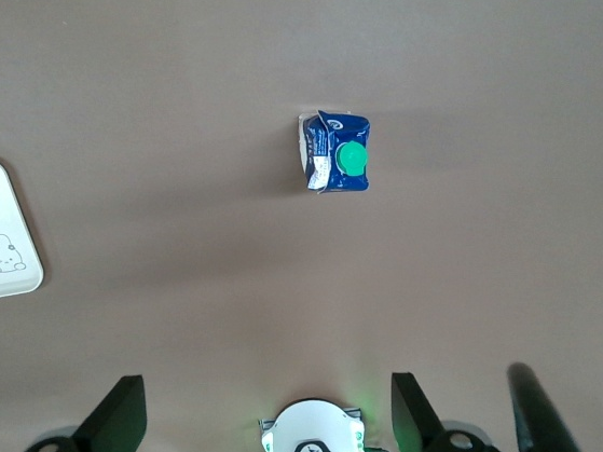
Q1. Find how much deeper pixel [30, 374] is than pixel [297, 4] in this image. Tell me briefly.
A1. The range offset of pixel [30, 374] beyond pixel [297, 4] is 6.1in.

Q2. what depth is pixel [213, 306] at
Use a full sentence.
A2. Seen from the camera, pixel [213, 306] lies at a depth of 27.2in.

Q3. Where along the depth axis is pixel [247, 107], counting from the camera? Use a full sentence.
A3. As far as I can tell, pixel [247, 107] is 23.7in from the camera.

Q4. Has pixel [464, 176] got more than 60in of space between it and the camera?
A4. no

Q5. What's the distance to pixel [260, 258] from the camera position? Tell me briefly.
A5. The camera is separated from pixel [260, 258] by 26.3in.

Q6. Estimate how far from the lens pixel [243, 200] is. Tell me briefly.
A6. Pixel [243, 200] appears at a camera distance of 25.2in.

